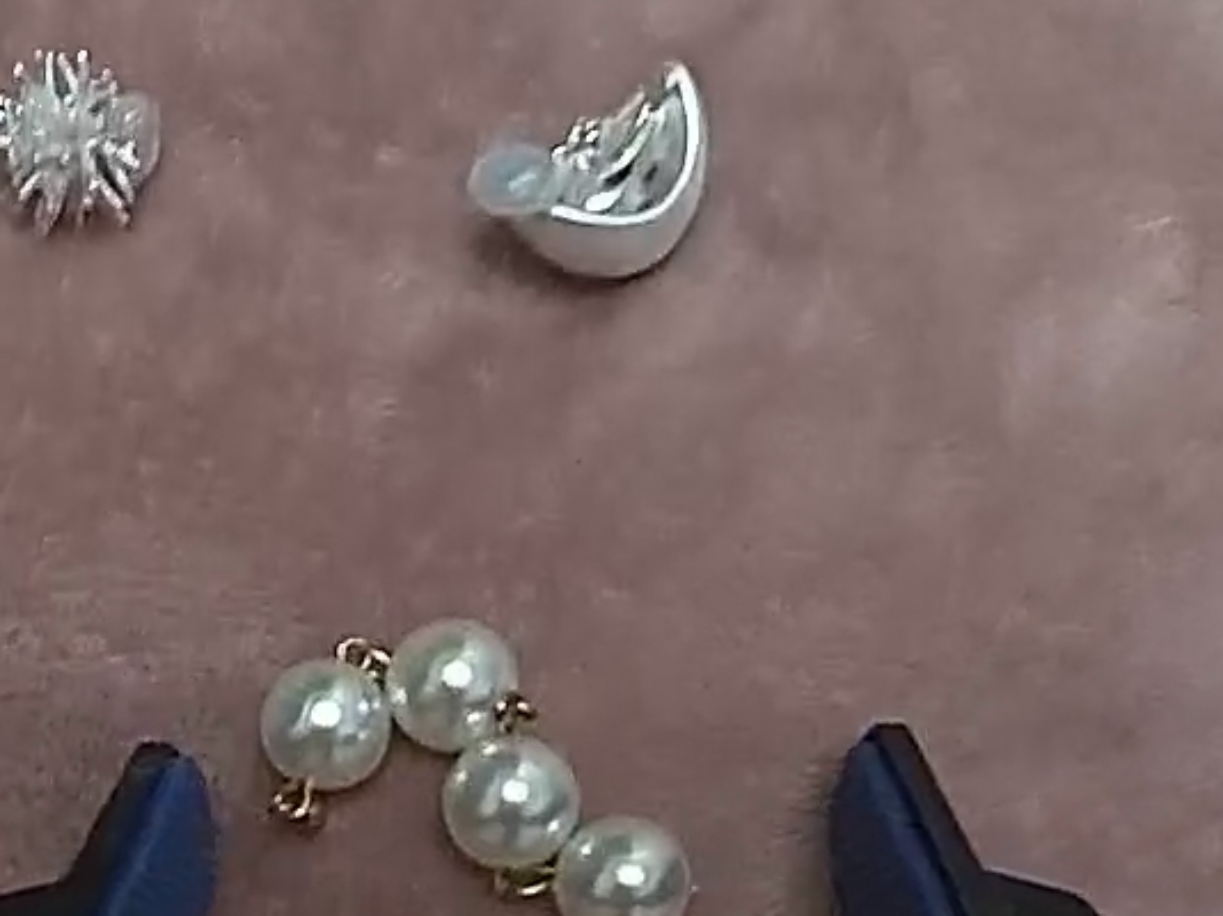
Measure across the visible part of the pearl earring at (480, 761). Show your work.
Real size ≈ 3.7 cm
Edge pixels: (275, 678), (678, 842)
Size in the image = √((678 − 275)² + (842 − 678)²) = 435 px
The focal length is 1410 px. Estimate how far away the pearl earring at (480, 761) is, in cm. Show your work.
Distance from the camera = focal length × real size / size in the image = 1410 × 3.7 / 435 = 12.0 cm
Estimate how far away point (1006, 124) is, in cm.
15.6
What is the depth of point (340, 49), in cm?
15.3
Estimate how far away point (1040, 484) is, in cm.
13.4
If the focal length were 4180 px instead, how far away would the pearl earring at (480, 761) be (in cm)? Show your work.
Distance from the camera = focal length × real size / size in the image = 4180 × 3.7 / 435 = 35.6 cm
